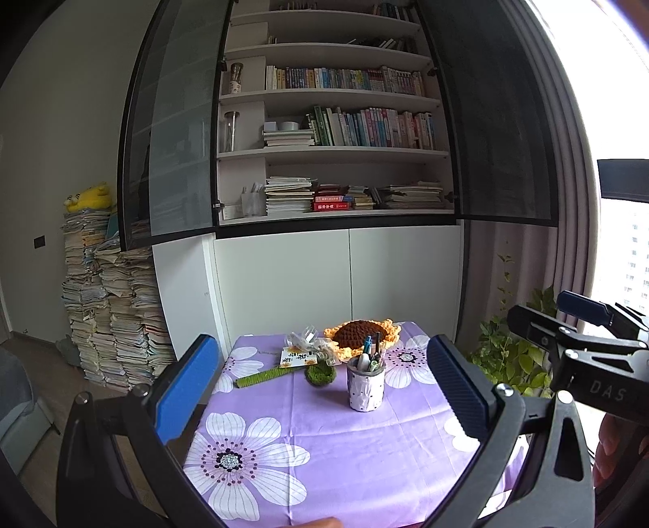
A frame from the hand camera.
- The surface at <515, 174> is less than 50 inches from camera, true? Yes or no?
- yes
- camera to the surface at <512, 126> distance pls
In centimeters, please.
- about 58 centimeters
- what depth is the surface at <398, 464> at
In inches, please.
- about 11 inches
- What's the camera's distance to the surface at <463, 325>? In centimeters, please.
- about 110 centimeters
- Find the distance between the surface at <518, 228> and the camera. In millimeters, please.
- about 722 millimeters
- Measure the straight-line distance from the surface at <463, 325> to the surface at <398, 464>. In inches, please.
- about 40 inches
